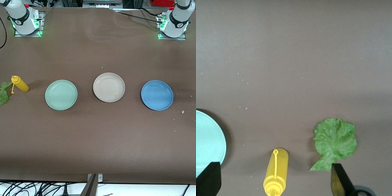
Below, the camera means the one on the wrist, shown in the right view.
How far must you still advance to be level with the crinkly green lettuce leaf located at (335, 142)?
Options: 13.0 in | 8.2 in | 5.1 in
13.0 in
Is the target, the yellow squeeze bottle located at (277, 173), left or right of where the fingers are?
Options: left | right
left
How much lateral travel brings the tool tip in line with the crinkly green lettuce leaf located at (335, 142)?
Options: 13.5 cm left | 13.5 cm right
13.5 cm right
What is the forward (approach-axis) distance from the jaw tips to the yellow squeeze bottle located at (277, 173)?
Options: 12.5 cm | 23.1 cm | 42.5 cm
23.1 cm
